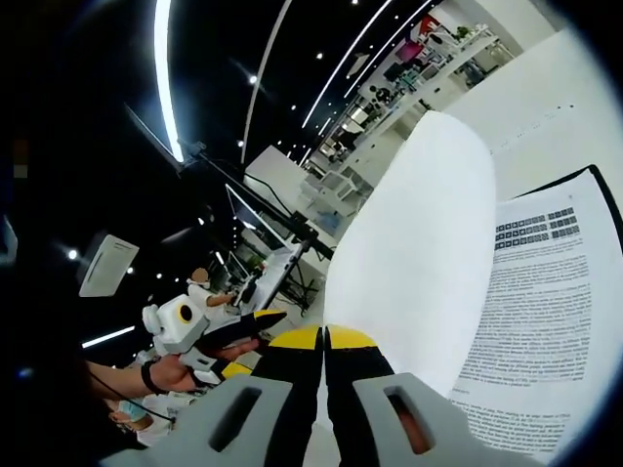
Is the point at (279, 186) more in the foreground than the point at (198, 110)? Answer yes or no. No
How much greater is the camera distance to the point at (411, 119) than to the point at (482, 318) (m)? Reply in plain English. The point at (411, 119) is farther by 2.55 m.
Estimate how far the point at (338, 195) lies from the point at (301, 129) in the physical scene. Use m. Reply in plain English. roughly 3.07 m
Judging from the image, how far is the point at (411, 119) from the point at (482, 318) (m)? Reply in plain English. About 3.51 m.
